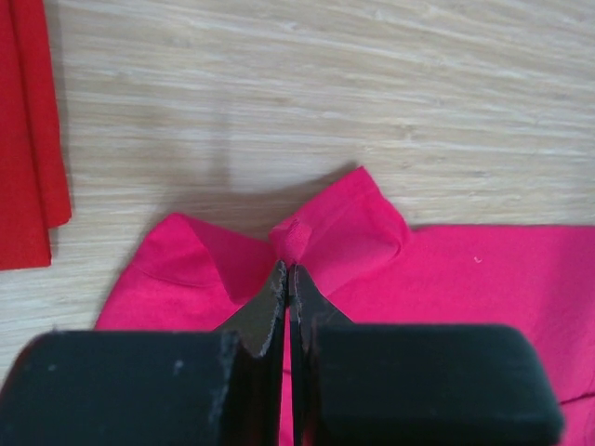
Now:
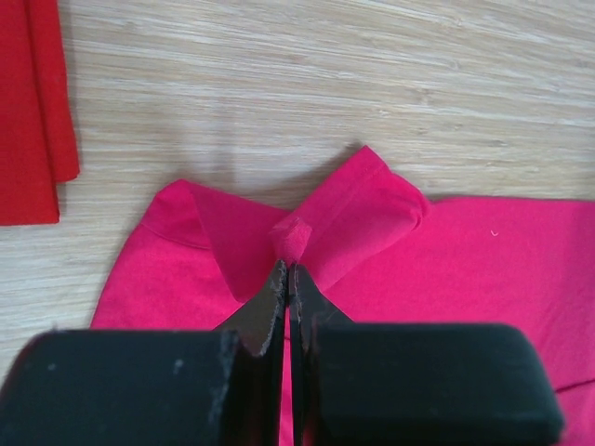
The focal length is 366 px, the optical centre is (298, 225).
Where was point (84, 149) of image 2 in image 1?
[75, 193]
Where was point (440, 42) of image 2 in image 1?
[422, 80]
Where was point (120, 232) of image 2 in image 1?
[111, 272]
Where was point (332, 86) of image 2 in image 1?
[318, 126]
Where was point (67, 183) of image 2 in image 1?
[59, 227]
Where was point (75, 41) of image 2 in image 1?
[68, 92]
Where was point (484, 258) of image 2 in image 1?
[469, 284]
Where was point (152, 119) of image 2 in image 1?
[143, 163]
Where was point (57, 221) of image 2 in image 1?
[49, 264]
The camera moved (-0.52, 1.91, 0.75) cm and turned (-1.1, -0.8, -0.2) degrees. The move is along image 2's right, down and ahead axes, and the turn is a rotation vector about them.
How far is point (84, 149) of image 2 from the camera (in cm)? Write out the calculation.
Match in image 1: (75, 193)
Lens distortion: small
Corrected for the turn = (75, 193) rotated by (1.1, 0.8, 0.2) degrees = (82, 185)
Shift in y = 185 - 149 = 36 px
Pixels from centre = 185 - 225 = -40 px
Depth = (focal length * move down - pixels from centre * move ahead) / shift = (366 * 1.91 - (-40) * 0.75) / 36 = (699.06 - (-30)) / 36 = 729.06 / 36 = 20.3 cm
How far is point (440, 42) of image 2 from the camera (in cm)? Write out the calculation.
Match in image 1: (422, 80)
Lens distortion: small
Corrected for the turn = (422, 80) rotated by (1.1, 0.8, 0.2) degrees = (429, 72)
Shift in y = 72 - 42 = 30 px
Pixels from centre = 72 - 225 = -153 px
Depth = (focal length * move down - pixels from centre * move ahead) / shift = (366 * 1.91 - (-153) * 0.75) / 30 = (699.06 - (-114.75)) / 30 = 813.81 / 30 = 27.1 cm
